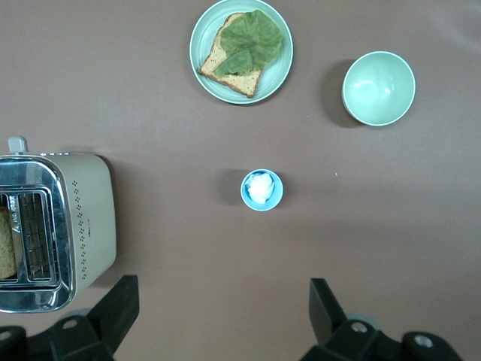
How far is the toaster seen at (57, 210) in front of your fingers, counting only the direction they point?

0.278 meters

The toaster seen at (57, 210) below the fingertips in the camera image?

No

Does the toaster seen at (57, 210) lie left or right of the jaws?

Left

